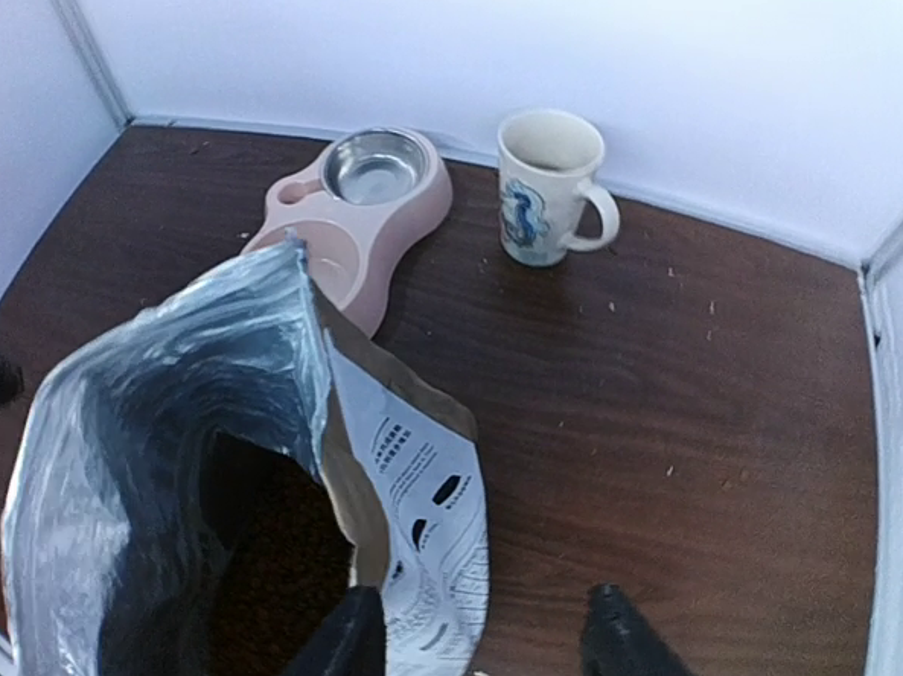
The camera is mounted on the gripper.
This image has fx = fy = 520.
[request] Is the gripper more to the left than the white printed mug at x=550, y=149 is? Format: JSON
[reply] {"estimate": true}
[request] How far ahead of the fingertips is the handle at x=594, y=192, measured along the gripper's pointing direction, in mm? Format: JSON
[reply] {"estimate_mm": 364}
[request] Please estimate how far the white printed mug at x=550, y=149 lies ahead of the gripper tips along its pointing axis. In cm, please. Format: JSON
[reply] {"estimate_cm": 43.2}
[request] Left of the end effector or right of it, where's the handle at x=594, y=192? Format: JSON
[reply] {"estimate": "right"}
